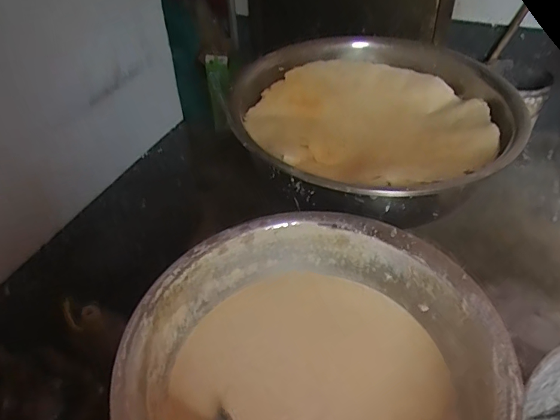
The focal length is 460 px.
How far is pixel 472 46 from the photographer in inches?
76.64

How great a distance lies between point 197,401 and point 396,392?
1.167 ft

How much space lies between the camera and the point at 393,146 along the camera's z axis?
108.4cm

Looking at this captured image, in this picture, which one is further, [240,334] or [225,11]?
[225,11]

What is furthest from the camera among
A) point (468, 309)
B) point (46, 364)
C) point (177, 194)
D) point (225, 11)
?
point (225, 11)

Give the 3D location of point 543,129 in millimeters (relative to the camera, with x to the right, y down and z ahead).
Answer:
(1197, -366, 2071)

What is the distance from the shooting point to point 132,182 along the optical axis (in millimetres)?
1331

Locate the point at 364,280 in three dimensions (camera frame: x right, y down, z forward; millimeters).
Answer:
(162, 135, 878)

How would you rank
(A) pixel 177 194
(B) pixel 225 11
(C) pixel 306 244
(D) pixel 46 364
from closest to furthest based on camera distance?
(C) pixel 306 244, (D) pixel 46 364, (A) pixel 177 194, (B) pixel 225 11

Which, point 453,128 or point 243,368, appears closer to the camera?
point 243,368

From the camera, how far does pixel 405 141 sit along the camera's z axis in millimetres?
1093

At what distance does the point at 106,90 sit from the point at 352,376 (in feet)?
2.99

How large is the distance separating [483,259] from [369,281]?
843 mm

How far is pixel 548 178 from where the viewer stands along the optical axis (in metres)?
1.97

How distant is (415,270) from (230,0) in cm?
153.1

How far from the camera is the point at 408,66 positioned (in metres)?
1.24

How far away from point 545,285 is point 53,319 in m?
1.38

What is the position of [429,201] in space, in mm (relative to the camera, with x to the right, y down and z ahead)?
(292, -16, 887)

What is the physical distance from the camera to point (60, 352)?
40.64 inches

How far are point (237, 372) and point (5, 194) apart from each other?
0.52 metres

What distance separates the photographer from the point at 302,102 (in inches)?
45.72

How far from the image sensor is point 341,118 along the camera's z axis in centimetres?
113.9

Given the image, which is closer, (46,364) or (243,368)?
(243,368)
